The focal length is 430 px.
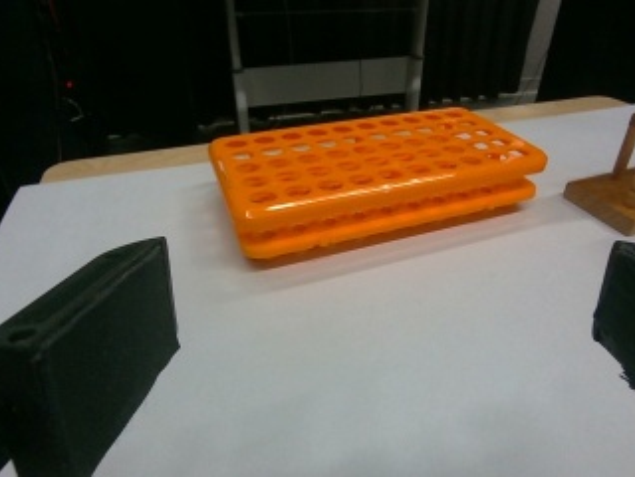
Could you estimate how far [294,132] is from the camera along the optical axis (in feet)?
1.199

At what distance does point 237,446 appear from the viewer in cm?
19.2

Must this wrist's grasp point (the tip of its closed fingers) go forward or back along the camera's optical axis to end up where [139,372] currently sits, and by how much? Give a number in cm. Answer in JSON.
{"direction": "back", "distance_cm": 3.4}

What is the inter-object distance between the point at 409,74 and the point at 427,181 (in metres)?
1.712

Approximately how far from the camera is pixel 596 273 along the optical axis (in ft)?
0.921

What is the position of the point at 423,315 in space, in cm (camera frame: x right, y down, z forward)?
(6.4, 4.6, 25.5)

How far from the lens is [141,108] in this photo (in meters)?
1.778

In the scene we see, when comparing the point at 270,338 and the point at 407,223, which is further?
the point at 407,223

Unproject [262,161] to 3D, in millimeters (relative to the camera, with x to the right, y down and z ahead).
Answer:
(-40, -56, 322)

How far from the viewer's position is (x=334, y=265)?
296 mm

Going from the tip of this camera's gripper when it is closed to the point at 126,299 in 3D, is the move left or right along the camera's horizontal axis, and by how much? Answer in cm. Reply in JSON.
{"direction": "left", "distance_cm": 4.9}

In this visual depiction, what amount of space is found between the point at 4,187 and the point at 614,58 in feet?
6.006

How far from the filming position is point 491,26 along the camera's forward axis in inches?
92.63

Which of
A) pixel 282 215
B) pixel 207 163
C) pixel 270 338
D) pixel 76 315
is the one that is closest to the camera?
pixel 76 315

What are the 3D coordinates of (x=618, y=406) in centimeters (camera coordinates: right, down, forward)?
(14.6, 8.2, 19.9)

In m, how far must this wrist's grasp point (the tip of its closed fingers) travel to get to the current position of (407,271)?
0.181

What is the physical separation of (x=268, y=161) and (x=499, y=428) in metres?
0.227

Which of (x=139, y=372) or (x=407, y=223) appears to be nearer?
(x=139, y=372)

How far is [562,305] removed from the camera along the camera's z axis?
0.844 ft

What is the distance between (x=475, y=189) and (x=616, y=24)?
4.151 feet

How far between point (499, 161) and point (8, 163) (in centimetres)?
141.1

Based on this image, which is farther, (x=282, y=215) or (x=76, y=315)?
(x=282, y=215)

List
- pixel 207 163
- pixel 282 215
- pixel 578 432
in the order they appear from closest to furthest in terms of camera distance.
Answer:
pixel 578 432 < pixel 282 215 < pixel 207 163

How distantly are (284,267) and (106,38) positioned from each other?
177.6 cm

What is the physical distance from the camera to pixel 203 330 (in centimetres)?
25.0

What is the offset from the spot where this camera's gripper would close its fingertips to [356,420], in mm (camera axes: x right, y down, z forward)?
(2, 77, 87)

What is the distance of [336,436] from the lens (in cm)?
19.4
